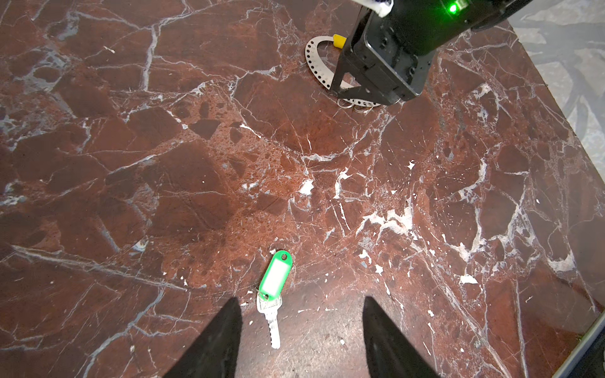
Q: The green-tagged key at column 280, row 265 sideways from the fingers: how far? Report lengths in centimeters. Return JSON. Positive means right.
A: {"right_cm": -2.0}
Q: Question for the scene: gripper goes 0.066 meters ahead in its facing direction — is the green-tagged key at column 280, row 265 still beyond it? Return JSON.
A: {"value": true}
